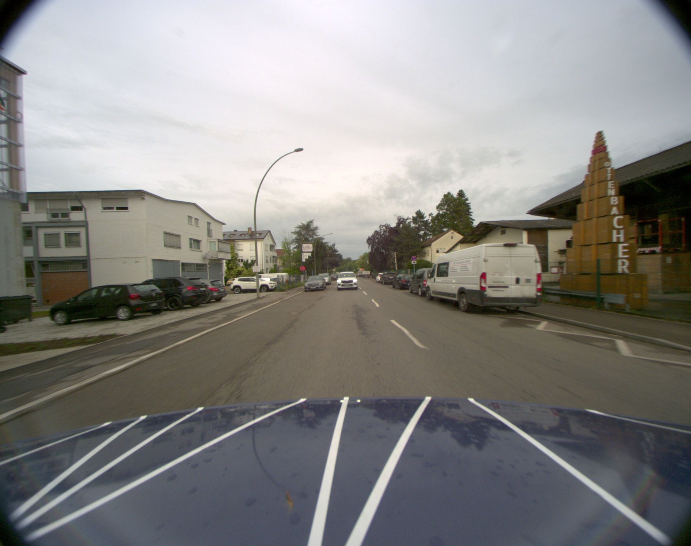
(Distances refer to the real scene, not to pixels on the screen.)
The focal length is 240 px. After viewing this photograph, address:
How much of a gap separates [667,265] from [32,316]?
31.0 m

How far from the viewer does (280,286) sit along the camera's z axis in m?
22.6

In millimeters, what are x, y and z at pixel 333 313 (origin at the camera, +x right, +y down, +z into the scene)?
(-546, 1542, 10042)

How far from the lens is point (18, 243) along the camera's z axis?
1209cm

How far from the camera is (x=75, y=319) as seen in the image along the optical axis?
31.5 ft

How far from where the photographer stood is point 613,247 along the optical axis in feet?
27.4

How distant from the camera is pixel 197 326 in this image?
8292 mm

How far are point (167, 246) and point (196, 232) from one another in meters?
5.41

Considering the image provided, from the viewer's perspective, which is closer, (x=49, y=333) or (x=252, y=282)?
(x=49, y=333)

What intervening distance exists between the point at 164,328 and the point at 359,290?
14.1 metres

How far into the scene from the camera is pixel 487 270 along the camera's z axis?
26.3 ft

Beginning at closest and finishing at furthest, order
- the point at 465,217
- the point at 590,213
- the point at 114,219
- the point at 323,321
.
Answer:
the point at 323,321 → the point at 590,213 → the point at 114,219 → the point at 465,217

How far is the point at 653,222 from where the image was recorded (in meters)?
12.7

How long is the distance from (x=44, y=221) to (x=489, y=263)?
113 feet

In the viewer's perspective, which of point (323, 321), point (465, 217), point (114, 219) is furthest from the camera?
point (465, 217)

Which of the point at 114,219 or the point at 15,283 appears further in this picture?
the point at 114,219

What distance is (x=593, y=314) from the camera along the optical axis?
7.82 m

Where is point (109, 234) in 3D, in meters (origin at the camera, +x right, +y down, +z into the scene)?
(-21.07, -3.67, 21.57)

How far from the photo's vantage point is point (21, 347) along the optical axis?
6.83 m

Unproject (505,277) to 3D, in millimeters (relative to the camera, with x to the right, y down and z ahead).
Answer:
(5247, 44, 8015)

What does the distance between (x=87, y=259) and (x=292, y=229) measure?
1526 inches

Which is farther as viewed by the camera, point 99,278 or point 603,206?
point 99,278

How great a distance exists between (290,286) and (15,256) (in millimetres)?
17580
